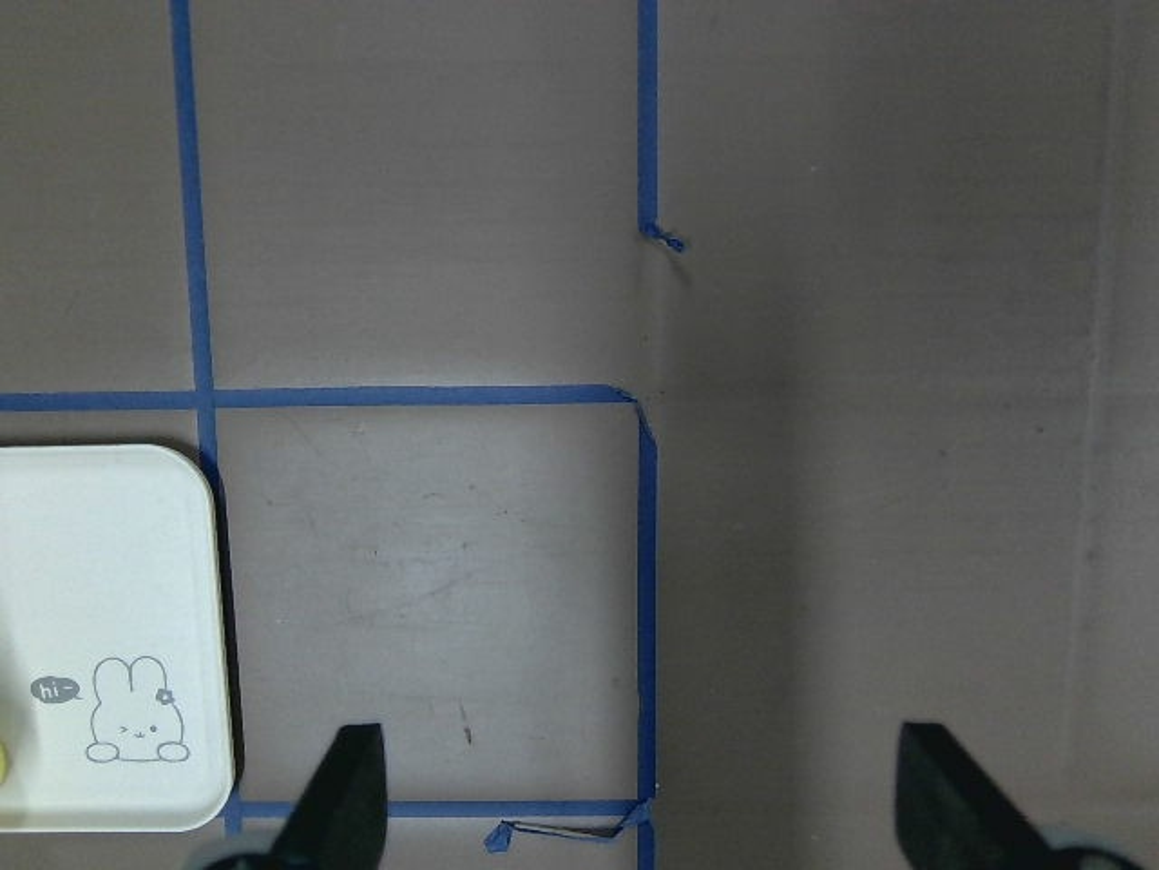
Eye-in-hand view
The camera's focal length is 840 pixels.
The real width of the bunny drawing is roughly 5 centimetres.
